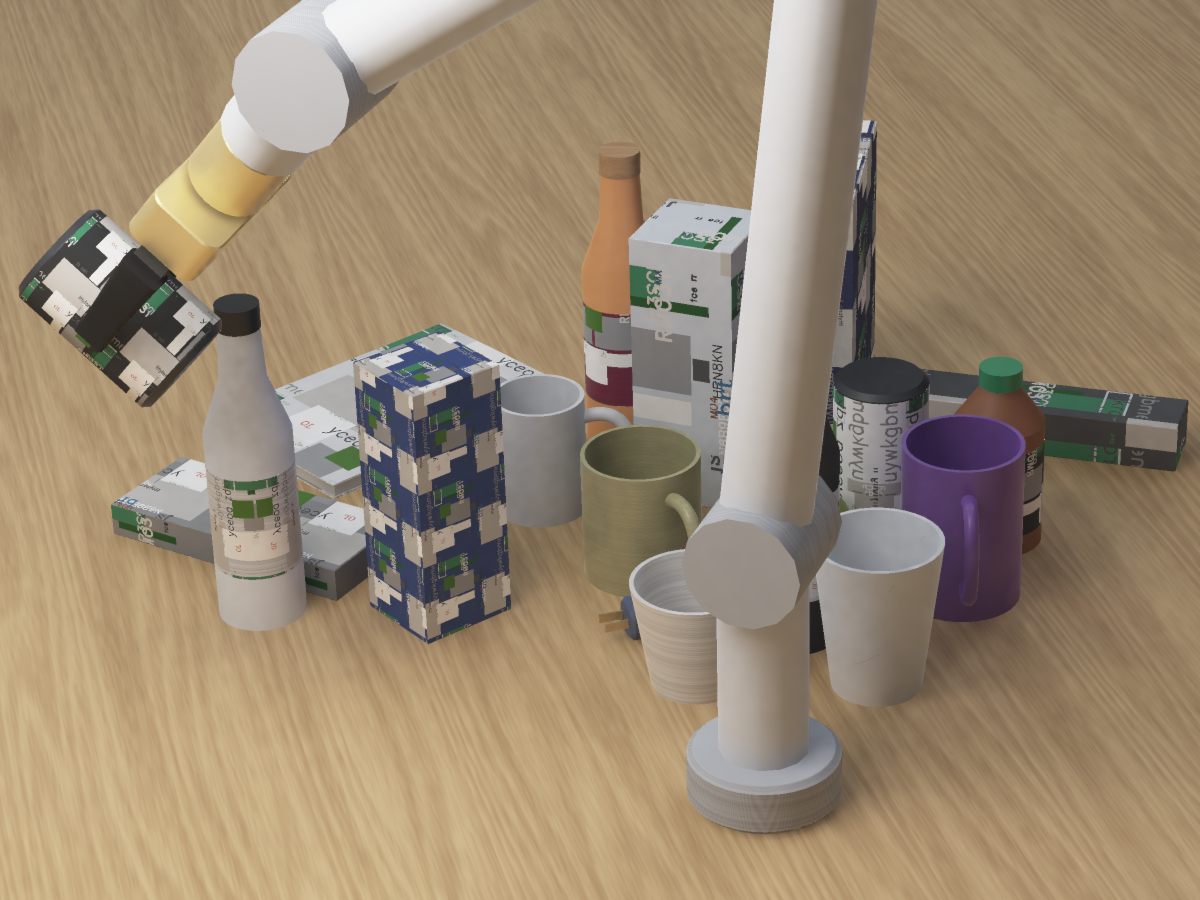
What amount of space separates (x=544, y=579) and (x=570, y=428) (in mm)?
113

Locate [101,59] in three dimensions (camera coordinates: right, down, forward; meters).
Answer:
(-0.479, -0.375, 3.198)

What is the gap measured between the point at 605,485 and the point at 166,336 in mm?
347

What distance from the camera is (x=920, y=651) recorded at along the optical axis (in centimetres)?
213.4

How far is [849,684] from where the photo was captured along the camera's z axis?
2142 millimetres

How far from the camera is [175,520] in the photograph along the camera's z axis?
92.03 inches

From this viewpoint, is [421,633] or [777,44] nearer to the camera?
[777,44]

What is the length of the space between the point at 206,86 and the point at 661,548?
104.7cm

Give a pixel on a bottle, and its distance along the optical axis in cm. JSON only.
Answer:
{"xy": [251, 481], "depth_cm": 219.6}

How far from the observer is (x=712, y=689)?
2147 mm

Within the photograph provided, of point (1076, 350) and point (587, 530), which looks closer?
point (587, 530)

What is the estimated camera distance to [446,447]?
2.17m

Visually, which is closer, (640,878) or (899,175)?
(640,878)

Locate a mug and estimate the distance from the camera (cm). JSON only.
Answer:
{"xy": [546, 447], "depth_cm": 233.5}

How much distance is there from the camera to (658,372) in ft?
7.70

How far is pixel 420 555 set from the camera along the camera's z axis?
2.20m

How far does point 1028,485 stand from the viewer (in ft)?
7.50

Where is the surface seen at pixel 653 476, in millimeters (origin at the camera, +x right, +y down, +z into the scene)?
(37, 18, 2318)

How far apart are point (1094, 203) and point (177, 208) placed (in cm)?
111.0
